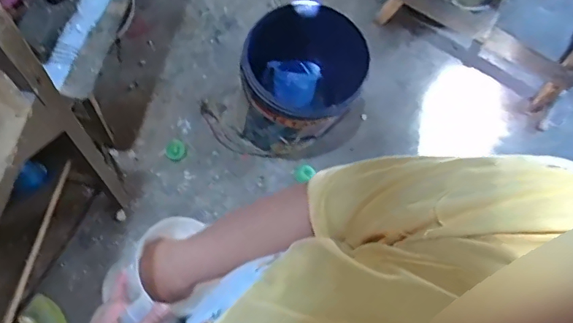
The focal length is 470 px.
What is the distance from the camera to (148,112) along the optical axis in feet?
4.728

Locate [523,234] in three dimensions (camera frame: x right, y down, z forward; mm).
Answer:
(106, 34, 248)

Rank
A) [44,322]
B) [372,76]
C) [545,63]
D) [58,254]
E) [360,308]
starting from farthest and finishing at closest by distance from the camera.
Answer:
[372,76], [545,63], [58,254], [44,322], [360,308]

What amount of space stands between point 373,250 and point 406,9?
1.411m

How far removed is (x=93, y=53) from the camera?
1.001 metres

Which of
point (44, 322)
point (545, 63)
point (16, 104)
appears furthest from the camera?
point (545, 63)

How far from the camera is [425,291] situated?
0.831 feet

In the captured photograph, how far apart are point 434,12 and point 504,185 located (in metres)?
1.341

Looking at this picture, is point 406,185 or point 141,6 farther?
point 141,6

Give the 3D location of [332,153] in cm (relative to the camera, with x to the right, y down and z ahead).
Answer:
(12.9, -2.6, 153.0)

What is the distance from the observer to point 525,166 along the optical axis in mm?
287

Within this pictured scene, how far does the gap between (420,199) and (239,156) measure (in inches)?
47.03

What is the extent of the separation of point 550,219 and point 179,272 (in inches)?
14.76

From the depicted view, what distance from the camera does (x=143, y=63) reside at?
4.970ft

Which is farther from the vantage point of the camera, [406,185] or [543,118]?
[543,118]

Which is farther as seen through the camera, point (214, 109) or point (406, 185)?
point (214, 109)

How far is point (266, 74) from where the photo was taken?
1414mm

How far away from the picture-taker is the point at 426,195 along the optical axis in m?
0.307

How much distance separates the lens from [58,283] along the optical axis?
4.095 ft

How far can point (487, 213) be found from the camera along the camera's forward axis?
27.2 centimetres

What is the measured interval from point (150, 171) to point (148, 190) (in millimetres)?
61

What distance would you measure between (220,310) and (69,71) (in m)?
0.831

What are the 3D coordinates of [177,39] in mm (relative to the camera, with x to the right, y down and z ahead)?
(-380, -421, 1583)
